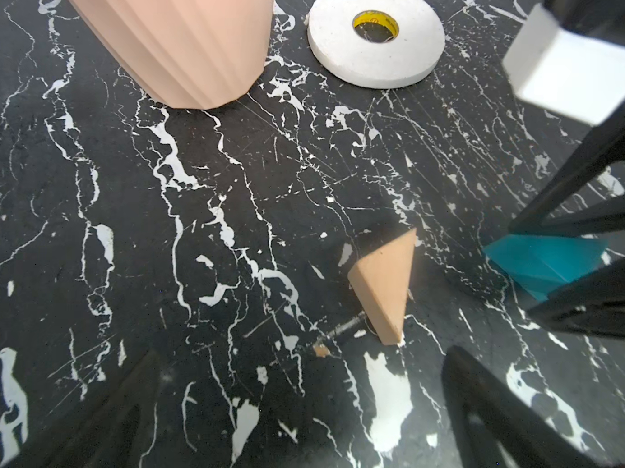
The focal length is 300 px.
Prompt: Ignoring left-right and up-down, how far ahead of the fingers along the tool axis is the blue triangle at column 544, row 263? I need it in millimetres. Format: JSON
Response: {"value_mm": 58}

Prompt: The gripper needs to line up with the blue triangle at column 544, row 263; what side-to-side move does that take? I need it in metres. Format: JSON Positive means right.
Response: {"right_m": 0.122}

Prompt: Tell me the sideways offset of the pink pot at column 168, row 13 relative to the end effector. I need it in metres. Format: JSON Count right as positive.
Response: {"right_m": -0.067}

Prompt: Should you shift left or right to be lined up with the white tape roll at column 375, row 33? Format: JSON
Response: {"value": "right"}

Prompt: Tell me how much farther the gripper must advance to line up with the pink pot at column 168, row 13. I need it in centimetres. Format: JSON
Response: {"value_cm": 11.1}

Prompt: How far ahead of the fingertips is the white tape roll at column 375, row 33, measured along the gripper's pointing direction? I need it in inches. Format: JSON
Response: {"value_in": 9.7}

